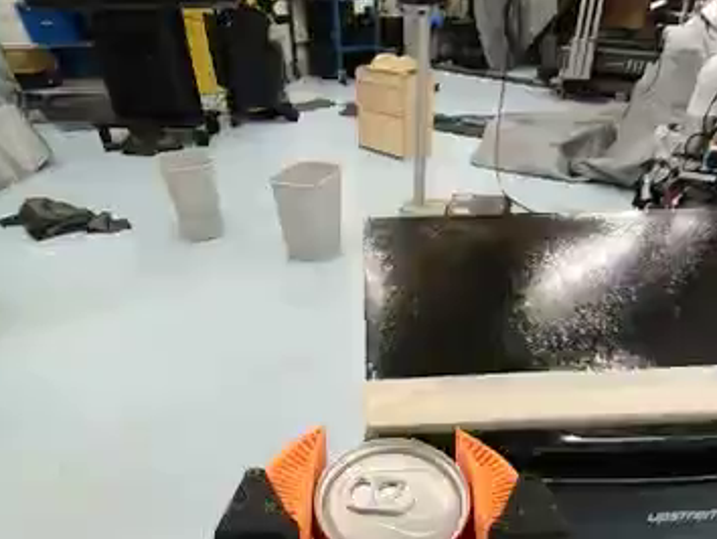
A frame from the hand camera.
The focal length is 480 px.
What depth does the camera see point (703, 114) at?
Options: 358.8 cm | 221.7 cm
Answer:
221.7 cm
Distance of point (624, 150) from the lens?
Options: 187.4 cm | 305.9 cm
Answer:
305.9 cm
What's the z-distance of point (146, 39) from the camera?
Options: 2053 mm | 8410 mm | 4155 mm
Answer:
4155 mm
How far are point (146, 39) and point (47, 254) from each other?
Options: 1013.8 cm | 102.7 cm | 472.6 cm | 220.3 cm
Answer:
220.3 cm
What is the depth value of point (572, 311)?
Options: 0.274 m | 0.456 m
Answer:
0.456 m
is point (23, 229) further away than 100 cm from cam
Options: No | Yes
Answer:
Yes
